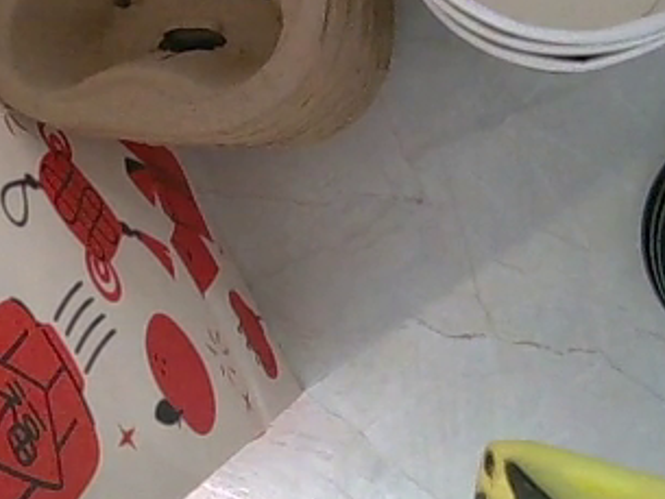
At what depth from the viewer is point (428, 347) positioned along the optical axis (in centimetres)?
34.7

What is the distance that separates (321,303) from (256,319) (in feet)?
0.090

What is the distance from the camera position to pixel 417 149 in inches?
13.48

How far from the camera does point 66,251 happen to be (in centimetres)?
22.2

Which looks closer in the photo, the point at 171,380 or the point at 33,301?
the point at 33,301

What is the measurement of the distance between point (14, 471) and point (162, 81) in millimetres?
104

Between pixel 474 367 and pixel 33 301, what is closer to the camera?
pixel 33 301

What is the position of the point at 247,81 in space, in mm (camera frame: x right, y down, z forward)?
(-21, -42, 211)

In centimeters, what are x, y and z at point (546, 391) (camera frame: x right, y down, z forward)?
(7.6, 5.1, 33.8)

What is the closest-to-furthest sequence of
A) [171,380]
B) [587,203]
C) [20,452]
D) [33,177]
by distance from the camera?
1. [20,452]
2. [33,177]
3. [171,380]
4. [587,203]

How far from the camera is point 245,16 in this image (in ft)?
0.825

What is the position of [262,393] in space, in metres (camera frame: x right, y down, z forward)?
(-0.026, 0.052, 0.317)

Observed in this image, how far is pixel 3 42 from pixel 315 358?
0.611 feet

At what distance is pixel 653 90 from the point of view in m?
0.323

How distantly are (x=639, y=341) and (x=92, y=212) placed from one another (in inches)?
7.86

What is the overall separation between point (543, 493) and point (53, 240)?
0.540 ft

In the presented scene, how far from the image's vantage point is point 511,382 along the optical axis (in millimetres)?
341

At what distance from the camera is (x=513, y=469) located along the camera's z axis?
8.9cm

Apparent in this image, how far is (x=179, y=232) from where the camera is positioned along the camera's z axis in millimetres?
312

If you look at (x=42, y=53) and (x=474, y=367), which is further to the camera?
(x=474, y=367)

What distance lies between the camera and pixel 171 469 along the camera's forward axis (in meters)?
0.229

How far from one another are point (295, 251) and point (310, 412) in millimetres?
65

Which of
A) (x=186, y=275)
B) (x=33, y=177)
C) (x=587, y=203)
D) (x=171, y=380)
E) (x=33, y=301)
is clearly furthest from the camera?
(x=587, y=203)
